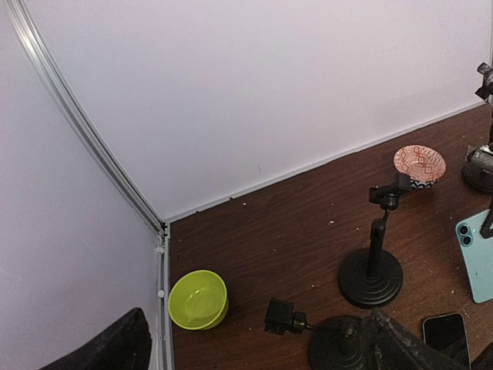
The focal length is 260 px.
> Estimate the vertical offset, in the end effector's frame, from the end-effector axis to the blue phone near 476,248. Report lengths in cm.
Shift 11.0cm down.
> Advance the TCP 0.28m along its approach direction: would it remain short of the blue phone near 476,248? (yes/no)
No.
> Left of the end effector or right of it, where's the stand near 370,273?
Confirmed: right.
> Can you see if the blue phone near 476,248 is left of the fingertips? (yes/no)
No.
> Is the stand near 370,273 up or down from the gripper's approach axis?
The gripper should go down.
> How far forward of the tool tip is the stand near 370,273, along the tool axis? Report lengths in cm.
Estimated 22.4cm.
